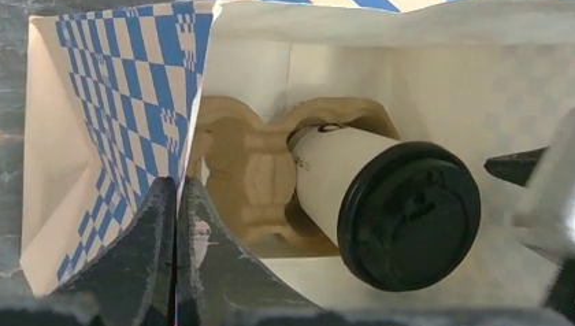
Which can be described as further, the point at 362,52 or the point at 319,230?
the point at 362,52

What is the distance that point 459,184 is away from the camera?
13.76 inches

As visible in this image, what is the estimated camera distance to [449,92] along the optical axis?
0.393 metres

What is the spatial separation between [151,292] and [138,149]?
0.095m

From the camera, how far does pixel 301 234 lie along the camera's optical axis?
0.407m

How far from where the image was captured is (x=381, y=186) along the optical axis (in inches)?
13.25

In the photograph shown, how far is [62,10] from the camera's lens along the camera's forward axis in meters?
0.366

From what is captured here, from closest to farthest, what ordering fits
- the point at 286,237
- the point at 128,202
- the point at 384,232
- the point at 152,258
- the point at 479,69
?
the point at 152,258 → the point at 128,202 → the point at 384,232 → the point at 479,69 → the point at 286,237

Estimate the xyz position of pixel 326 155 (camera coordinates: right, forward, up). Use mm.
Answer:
(22, 375, 5)

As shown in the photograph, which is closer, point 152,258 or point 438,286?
point 152,258

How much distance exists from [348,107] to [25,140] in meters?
0.216

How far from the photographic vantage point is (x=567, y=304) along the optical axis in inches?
5.72

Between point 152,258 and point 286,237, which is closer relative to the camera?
point 152,258

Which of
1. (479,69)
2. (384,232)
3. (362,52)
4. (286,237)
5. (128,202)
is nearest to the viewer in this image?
(128,202)

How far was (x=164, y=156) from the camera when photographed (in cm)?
15.2

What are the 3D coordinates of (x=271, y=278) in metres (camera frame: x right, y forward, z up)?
(-0.003, 0.089, -0.017)

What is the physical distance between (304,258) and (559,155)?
26.2 cm

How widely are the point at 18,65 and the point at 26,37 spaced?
0.062 feet

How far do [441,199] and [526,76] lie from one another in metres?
0.081

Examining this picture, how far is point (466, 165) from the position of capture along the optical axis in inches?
15.12

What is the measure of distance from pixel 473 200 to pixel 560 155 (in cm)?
20.3

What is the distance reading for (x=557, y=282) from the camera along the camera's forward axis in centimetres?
14.7

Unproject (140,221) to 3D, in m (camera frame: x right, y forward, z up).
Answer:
(-0.028, 0.110, -0.011)
